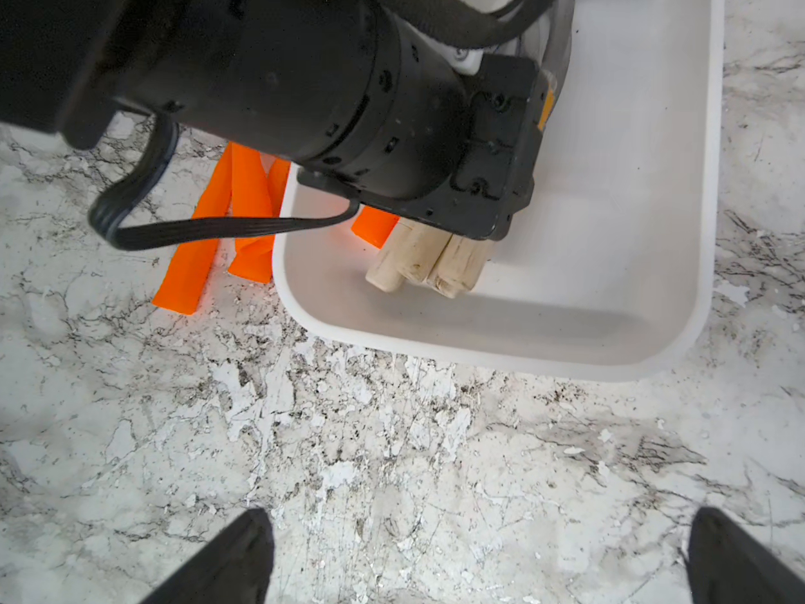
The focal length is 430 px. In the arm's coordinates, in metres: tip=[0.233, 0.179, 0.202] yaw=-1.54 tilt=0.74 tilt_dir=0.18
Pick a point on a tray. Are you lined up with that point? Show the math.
Tray: pixel (643, 160)
Going straight down, the gripper lands at: (511, 457)
Error right in the image: about 0.098 m
Error up in the image: about 0.189 m
Image right, in the arm's axes = (cos(yaw), sin(yaw)) = (cos(-1.54), sin(-1.54)) = (0.031, -1.000)
Image up, in the arm's axes = (-sin(yaw), cos(yaw)) = (1.000, 0.031)
Move = error right * image right + error up * image up = 0.098 * (0.031, -1.000) + 0.189 * (1.000, 0.031) = (0.192, -0.092) m
New position = tip + move = (0.233, 0.179) + (0.192, -0.092) = (0.425, 0.087) m
Length of the move = sqrt(0.192^2 + (-0.092)^2) = 0.213 m
Lined up (within 0.02 m)? 0.213 >= 0.02, so no
